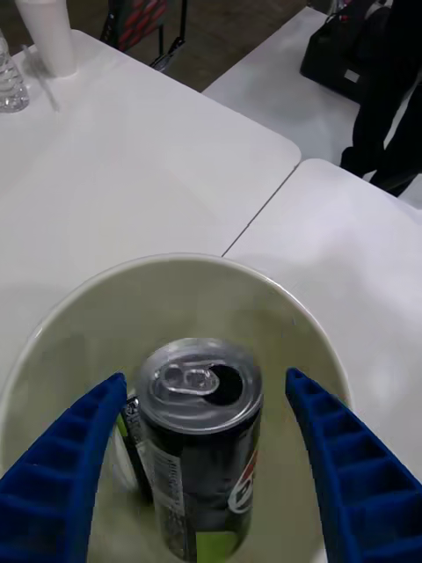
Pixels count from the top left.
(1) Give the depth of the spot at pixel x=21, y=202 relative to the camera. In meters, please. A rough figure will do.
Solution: about 0.53 meters
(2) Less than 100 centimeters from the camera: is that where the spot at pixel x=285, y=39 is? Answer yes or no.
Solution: no
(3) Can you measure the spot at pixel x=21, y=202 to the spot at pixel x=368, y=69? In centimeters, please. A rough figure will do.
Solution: about 205 centimeters
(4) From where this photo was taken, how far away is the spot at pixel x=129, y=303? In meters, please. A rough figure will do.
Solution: about 0.27 meters
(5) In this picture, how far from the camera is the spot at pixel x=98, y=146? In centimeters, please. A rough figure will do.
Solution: about 59 centimeters
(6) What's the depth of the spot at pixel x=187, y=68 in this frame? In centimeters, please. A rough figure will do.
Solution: about 204 centimeters
